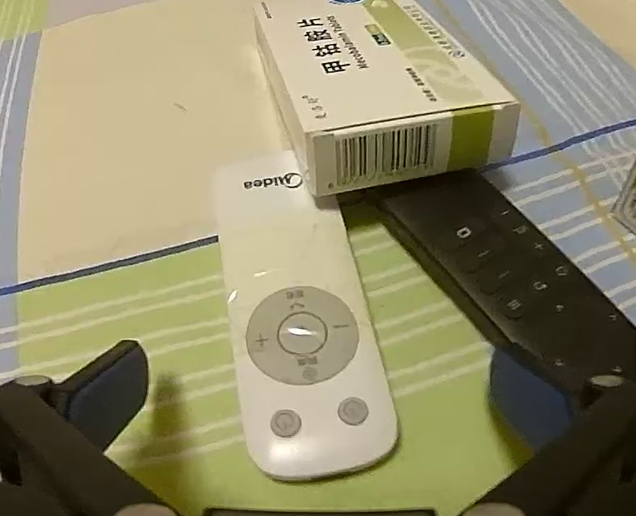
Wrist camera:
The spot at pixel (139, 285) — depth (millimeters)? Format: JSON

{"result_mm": 194}

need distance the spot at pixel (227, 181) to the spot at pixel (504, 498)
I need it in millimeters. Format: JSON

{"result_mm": 159}

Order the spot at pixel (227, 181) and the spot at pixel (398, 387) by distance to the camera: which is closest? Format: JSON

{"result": "spot at pixel (398, 387)"}

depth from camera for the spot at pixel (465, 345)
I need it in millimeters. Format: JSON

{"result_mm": 179}

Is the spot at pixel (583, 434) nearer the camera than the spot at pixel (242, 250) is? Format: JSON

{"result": true}

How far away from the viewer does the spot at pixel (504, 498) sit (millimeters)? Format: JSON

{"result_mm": 67}

